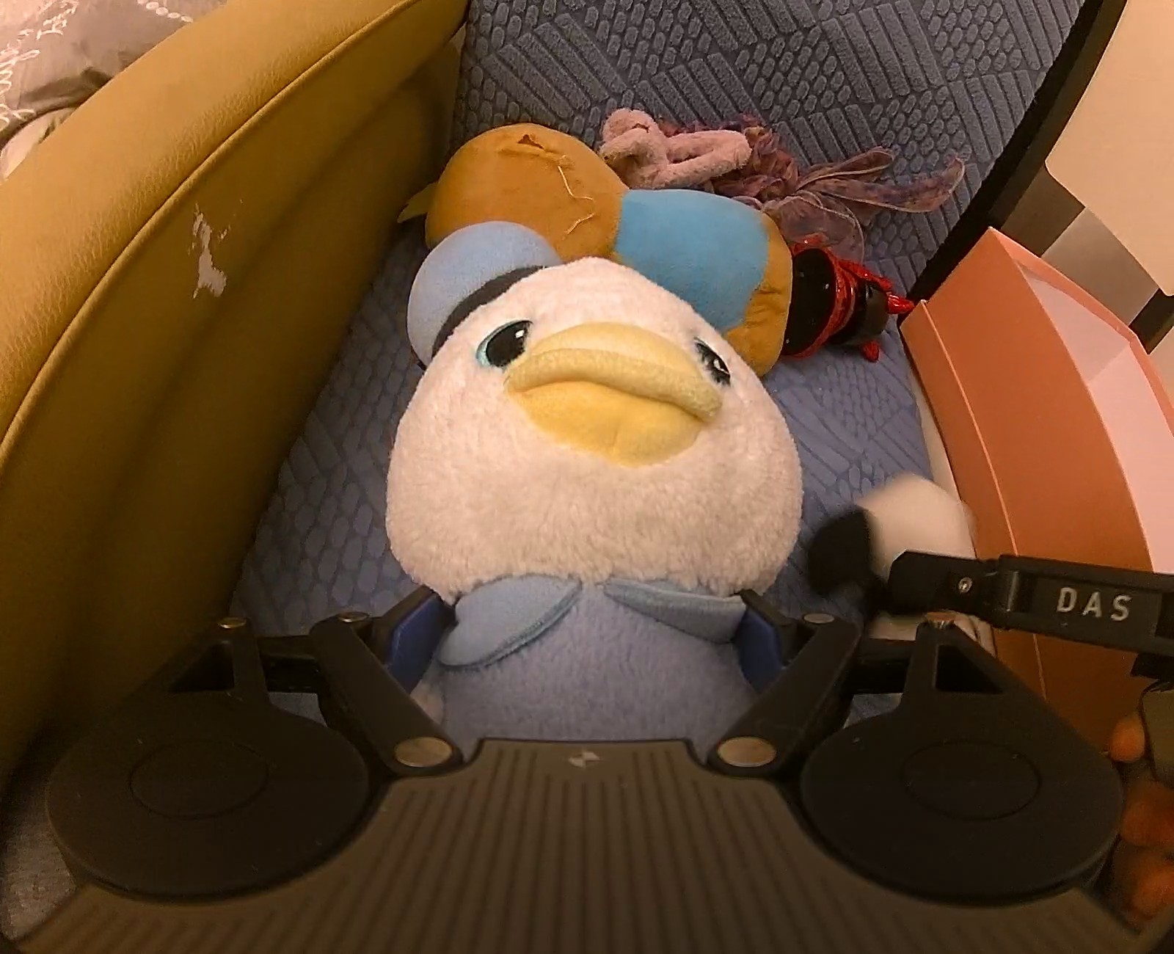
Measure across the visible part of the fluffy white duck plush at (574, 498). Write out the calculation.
Physical size: about 10.3 cm
Edges: (389, 476), (799, 525)
Size in the image = sqrt((799 - 389)^2 + (525 - 476)^2) = 413 px
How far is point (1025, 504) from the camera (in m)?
0.26
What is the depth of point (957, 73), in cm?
21.3
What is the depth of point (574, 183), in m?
0.25
